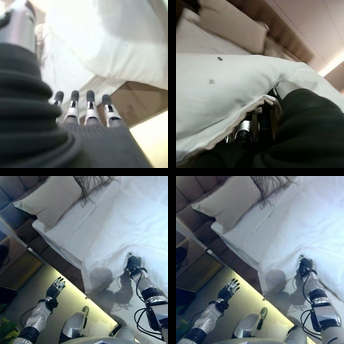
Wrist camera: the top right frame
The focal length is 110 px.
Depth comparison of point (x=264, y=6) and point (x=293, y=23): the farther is point (x=293, y=23).
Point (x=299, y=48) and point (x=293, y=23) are 0.3 m apart.
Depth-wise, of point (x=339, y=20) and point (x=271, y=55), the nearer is point (x=271, y=55).
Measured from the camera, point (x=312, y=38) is 1.6 m away.
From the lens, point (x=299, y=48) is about 1.4 m away.
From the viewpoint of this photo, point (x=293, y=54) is 1.5 m away.
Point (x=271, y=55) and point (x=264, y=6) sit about 0.5 m from each other.
